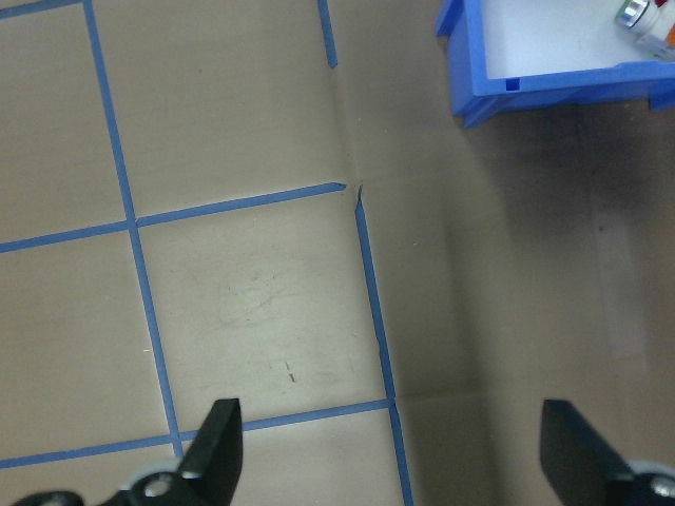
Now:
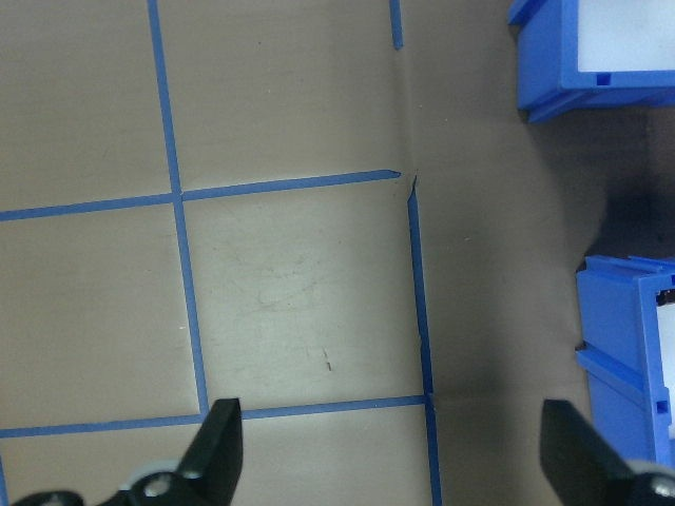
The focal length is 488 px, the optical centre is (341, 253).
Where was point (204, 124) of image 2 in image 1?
[153, 152]
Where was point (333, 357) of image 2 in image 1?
[296, 369]
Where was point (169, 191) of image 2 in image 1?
[124, 219]
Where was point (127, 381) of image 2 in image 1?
[96, 407]
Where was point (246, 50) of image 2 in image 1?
[188, 78]
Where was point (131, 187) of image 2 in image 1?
[87, 217]
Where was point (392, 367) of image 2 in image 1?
[354, 374]
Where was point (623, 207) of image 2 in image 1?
[563, 202]
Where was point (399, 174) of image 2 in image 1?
[344, 186]
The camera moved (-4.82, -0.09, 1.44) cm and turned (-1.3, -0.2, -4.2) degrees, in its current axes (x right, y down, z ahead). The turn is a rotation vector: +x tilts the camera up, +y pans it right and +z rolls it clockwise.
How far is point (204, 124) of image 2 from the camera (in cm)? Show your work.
Match in image 1: (153, 152)
Lens distortion: small
Without the rotation = (153, 152) rotated by (1.3, 0.2, 4.2) degrees = (162, 127)
Parallax in x = 162 − 204 = -42 px
Pixels from centre = 162 − 341 = -179 px
Depth = (focal length × move right − pixels from centre × move ahead) ÷ parallax = (488 × (-4.82) − (-179) × 1.44) ÷ (-42) = (-2352.16 − (-257.76)) ÷ (-42) = -2094.4 ÷ (-42) = 49.9 cm
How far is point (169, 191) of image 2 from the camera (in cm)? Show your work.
Match in image 1: (124, 219)
Lens distortion: small
Without the rotation = (124, 219) rotated by (1.3, 0.2, 4.2) degrees = (129, 192)
Parallax in x = 129 − 169 = -40 px
Pixels from centre = 129 − 341 = -212 px
Depth = (focal length × move right − pixels from centre × move ahead) ÷ parallax = (488 × (-4.82) − (-212) × 1.44) ÷ (-40) = (-2352.16 − (-305.28)) ÷ (-40) = -2046.88 ÷ (-40) = 51.2 cm
